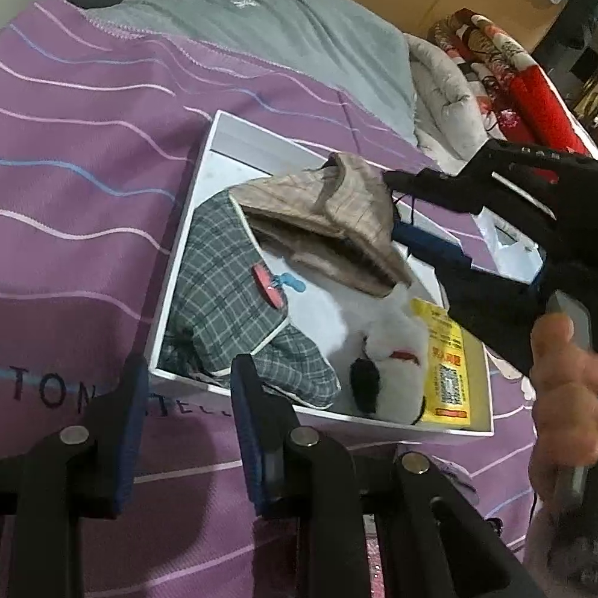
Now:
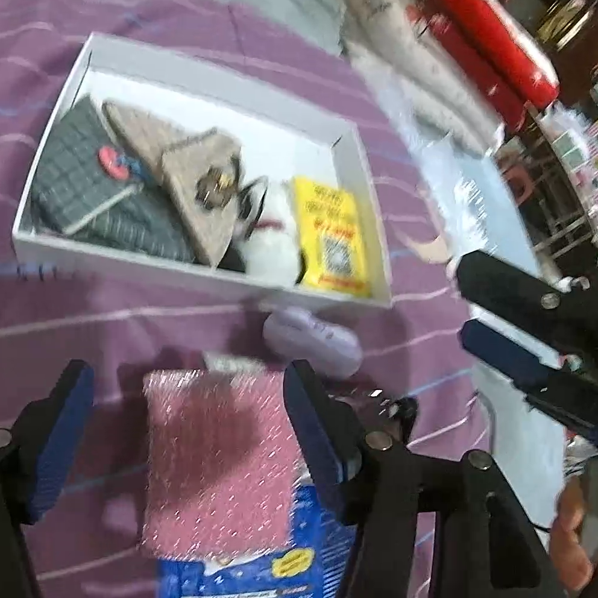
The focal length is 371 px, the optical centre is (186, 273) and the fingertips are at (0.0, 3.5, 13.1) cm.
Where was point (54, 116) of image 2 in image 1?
[190, 213]
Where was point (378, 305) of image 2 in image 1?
[481, 434]
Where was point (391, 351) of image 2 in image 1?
[482, 473]
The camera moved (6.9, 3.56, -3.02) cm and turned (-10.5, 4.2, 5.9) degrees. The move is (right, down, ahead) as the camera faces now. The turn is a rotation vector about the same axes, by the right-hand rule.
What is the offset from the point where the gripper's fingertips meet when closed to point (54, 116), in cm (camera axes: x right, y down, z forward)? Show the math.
Same point in image 1: (190, 213)
Lens distortion: too large to triangulate
Depth: about 21.4 cm
Right of the camera: about -8.5 cm
Down from the camera: about -10.2 cm
From the fingertips = (right, down, depth) - fingertips = (-8.5, -10.2, 21.4) - (0.0, 3.5, 13.1) = (-8.5, -13.7, 8.3) cm
Between the fingers? no
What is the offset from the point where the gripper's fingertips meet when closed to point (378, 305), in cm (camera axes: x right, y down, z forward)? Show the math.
Same point in image 1: (481, 434)
Lens distortion: too large to triangulate
Depth: about 25.0 cm
Right of the camera: about 14.4 cm
Down from the camera: about 2.4 cm
From the fingertips = (right, down, depth) - fingertips = (14.4, 2.4, 25.0) - (0.0, 3.5, 13.1) = (14.4, -1.1, 11.9) cm
Between the fingers? no
